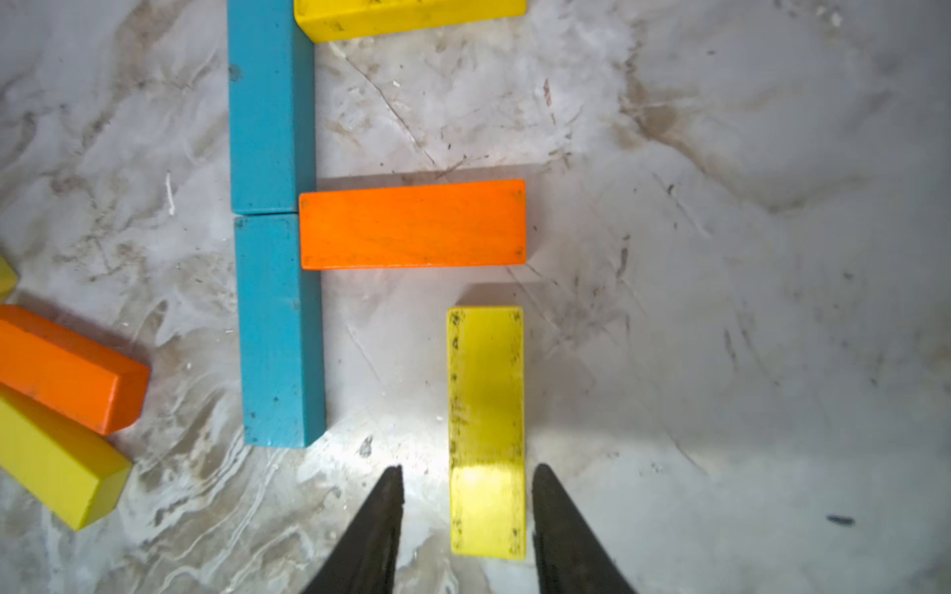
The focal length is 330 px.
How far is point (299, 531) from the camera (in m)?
0.15
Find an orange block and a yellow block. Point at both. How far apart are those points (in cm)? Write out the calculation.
Orange block: at (457, 223), depth ~ 12.3 cm
Yellow block: at (483, 330), depth ~ 12.1 cm
Difference in the image plane ~ 3.8 cm
Depth difference = 12.3 - 12.1 = 0.2 cm
Straight-line distance = sqrt(difference in the image plane**2 + depth difference**2) = sqrt(3.8**2 + 0.2**2) = 3.8 cm
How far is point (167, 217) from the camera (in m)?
0.16
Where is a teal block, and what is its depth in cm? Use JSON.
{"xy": [279, 289], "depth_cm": 13.4}
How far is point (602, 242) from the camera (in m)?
0.13
